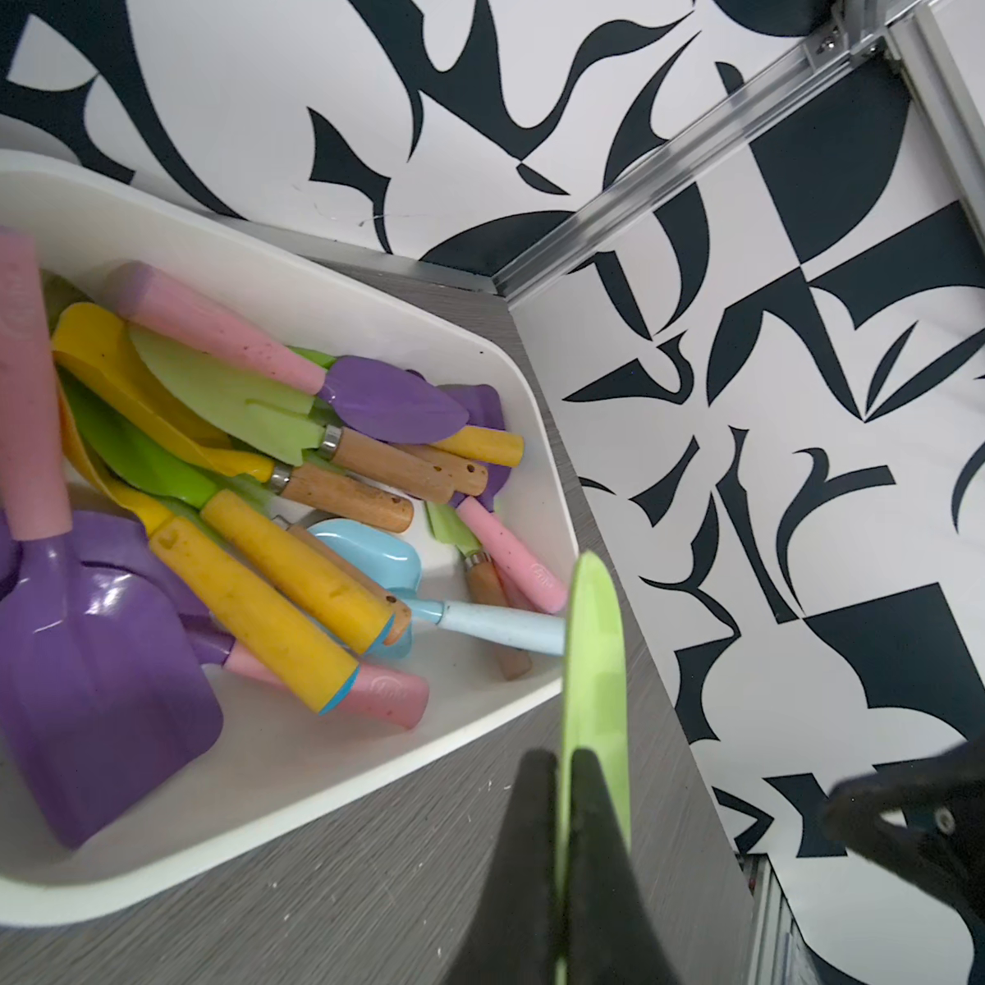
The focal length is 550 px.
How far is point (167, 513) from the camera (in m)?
0.23
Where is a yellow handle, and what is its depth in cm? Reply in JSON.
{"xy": [300, 569], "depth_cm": 25.1}
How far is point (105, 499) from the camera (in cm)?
22.7
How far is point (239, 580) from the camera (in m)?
0.23
